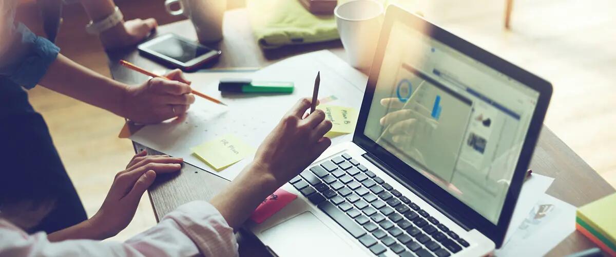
3D distance between the pink sticky note at x=272, y=205 and the pencil at x=155, y=76 = 32 centimetres
measured depth of the yellow sticky note at x=222, y=151 = 113 centimetres
further back: the spot at pixel x=569, y=194 or the pencil at x=155, y=76 = the pencil at x=155, y=76
sensor-to-smartphone distance = 135 centimetres
